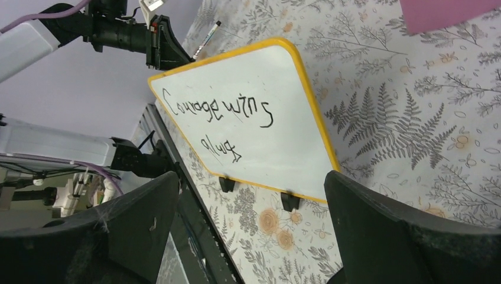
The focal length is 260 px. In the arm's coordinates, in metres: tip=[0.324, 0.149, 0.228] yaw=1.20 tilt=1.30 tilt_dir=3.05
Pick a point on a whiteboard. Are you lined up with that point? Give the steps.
Whiteboard: at (283, 154)
Going straight down, the gripper lands at: (384, 200)
Error right in the image ~ -0.080 m
Error up in the image ~ 0.055 m
Image right, in the arm's axes = (cos(yaw), sin(yaw)) = (cos(1.20), sin(1.20)) = (0.362, 0.932)
Image up, in the arm's axes = (-sin(yaw), cos(yaw)) = (-0.932, 0.362)
Move = error right * image right + error up * image up = -0.080 * (0.362, 0.932) + 0.055 * (-0.932, 0.362) = (-0.080, -0.055) m
New position = tip + move = (0.324, 0.149) + (-0.080, -0.055) = (0.244, 0.094) m
Distance to move = sqrt((-0.080)**2 + (-0.055)**2) = 0.097 m
Lined up (within 0.02 m)? 0.097 >= 0.02, so no
